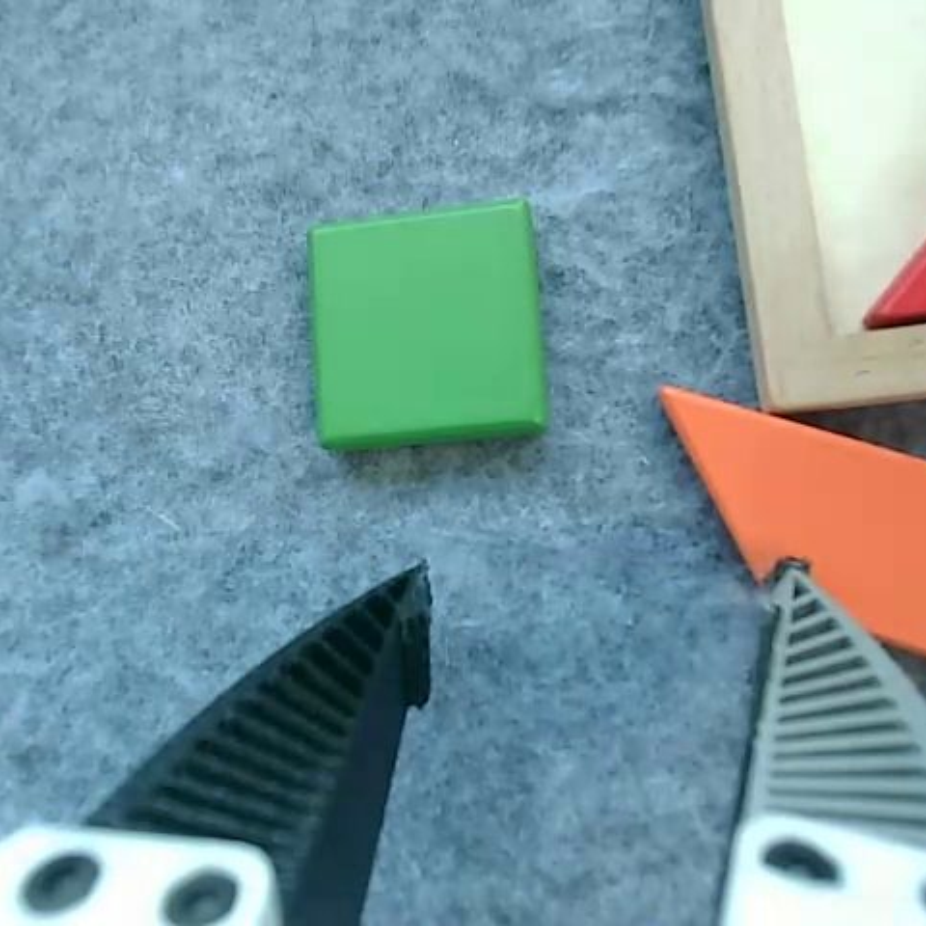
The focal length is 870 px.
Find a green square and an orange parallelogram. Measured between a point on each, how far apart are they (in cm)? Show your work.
Green square: at (425, 323), depth ≈ 12.9 cm
Orange parallelogram: at (896, 539), depth ≈ 11.7 cm
Offset in the image plane ≈ 7.1 cm
Depth offset = 12.9 − 11.7 = 1.2 cm
Distance = √(offset in the image plane² + depth offset²) = √(7.1² + 1.2²) = 7.2 cm
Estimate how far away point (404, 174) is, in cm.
14.1
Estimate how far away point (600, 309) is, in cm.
13.5
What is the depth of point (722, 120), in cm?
12.9
